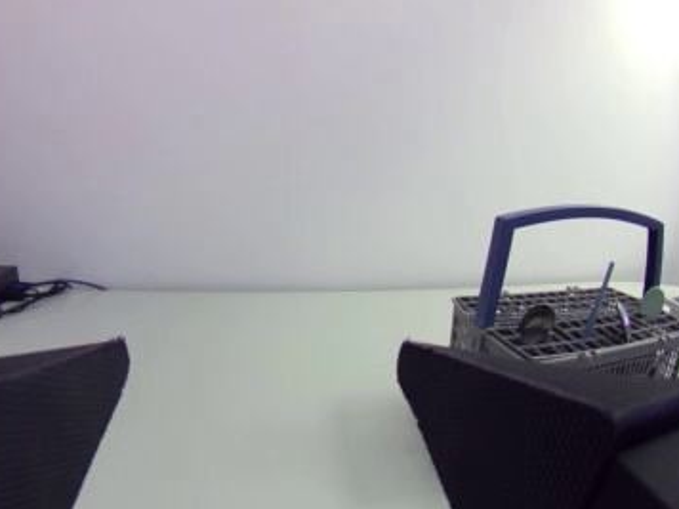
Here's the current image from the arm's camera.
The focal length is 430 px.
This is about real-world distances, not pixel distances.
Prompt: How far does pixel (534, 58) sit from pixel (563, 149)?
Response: 203 millimetres.

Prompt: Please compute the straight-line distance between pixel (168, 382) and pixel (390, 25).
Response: 705 millimetres.

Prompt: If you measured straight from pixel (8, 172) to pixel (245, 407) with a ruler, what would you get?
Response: 703 millimetres.

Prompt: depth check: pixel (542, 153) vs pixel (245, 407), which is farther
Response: Pixel (542, 153).

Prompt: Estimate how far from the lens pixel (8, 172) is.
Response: 675 millimetres.

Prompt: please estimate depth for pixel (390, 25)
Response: 731 millimetres.

